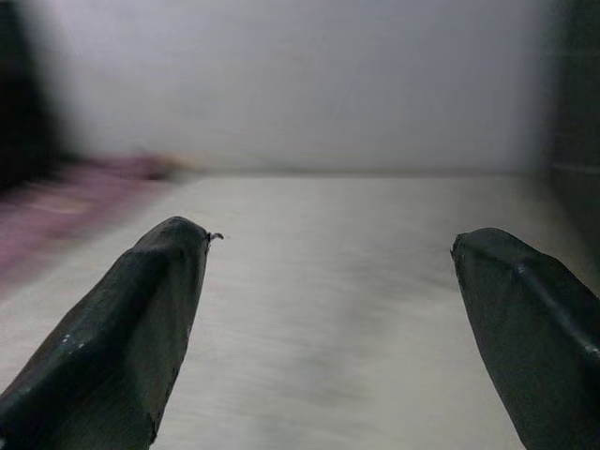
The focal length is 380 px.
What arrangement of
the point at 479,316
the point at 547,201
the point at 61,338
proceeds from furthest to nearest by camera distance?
1. the point at 547,201
2. the point at 479,316
3. the point at 61,338

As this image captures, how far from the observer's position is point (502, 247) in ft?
0.27

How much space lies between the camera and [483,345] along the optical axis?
0.09 m

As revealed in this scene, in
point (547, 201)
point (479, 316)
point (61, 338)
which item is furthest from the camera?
point (547, 201)

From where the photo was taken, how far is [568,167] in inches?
32.96

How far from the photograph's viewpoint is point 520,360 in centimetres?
7.3

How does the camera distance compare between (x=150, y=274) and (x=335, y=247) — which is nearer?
(x=150, y=274)

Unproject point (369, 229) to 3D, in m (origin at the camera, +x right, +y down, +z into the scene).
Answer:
(0.177, 0.020, 0.979)

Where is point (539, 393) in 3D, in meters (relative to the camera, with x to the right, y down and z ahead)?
(0.043, 0.031, 0.069)

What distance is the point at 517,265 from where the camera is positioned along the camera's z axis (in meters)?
0.07

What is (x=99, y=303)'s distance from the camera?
62 millimetres

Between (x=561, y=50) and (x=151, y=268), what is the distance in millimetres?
1100

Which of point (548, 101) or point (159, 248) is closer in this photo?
point (159, 248)

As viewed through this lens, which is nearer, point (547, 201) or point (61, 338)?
point (61, 338)

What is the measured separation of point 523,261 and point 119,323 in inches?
2.91

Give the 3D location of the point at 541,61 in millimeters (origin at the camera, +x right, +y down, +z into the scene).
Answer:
(578, -383, 920)

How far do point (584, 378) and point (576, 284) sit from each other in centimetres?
1.7

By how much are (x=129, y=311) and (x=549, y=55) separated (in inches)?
44.45

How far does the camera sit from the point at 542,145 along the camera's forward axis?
3.046 feet

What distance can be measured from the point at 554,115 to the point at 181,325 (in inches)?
41.11

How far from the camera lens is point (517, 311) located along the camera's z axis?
7.3cm

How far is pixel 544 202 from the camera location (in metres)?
0.91
